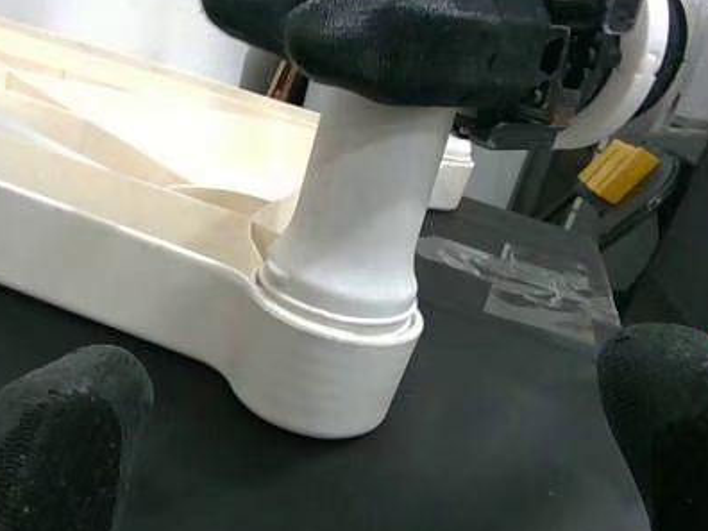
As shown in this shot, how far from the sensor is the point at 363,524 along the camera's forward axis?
21.3 cm

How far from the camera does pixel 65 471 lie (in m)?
0.072

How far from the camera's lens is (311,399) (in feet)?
0.754

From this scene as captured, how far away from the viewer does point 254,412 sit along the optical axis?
0.239 meters

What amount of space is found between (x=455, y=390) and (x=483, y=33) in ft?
0.559

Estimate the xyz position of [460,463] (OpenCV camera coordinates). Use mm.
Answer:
(37, 70, 256)

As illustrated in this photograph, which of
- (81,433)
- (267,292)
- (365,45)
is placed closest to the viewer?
(81,433)

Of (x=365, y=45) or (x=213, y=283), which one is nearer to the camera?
(x=365, y=45)

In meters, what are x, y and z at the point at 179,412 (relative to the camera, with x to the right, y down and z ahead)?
(-0.057, 0.048, 0.234)

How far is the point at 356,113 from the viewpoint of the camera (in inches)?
7.86

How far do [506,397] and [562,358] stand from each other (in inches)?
3.10

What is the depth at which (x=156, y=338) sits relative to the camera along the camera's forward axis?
25.5cm

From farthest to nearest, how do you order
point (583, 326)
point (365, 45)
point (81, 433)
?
1. point (583, 326)
2. point (365, 45)
3. point (81, 433)

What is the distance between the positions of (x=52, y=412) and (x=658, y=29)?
20.3cm

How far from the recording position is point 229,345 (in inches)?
9.73

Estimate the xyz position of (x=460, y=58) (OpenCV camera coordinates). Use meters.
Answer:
(0.025, -0.048, 0.172)

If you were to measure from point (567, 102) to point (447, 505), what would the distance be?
129mm

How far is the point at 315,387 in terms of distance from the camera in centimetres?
22.8

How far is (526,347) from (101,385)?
32.2cm

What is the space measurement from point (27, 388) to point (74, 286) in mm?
192

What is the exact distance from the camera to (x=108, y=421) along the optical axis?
0.081m

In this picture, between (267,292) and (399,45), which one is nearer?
(399,45)

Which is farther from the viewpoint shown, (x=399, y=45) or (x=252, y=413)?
(x=252, y=413)
